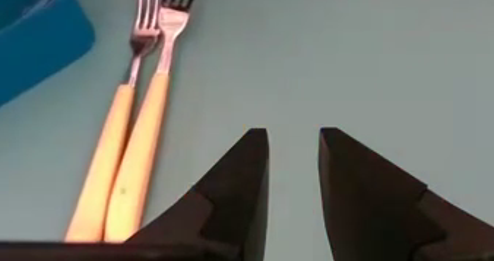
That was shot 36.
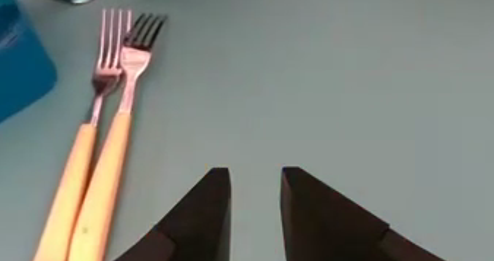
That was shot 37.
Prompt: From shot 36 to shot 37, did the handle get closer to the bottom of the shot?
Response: Yes

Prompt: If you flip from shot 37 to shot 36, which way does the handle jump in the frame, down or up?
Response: Up

